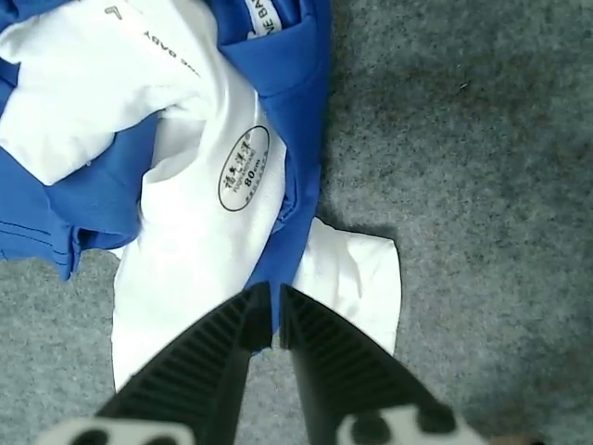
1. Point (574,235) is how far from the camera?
Point (574,235) appears at a camera distance of 21.0 centimeters.
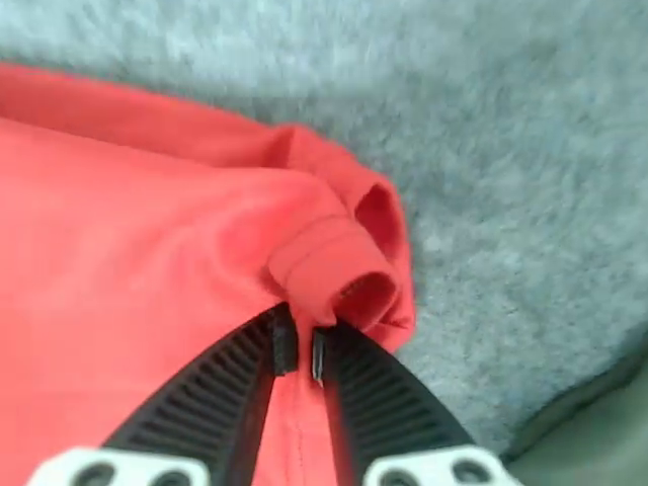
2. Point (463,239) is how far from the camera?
Point (463,239) appears at a camera distance of 15.3 centimeters.
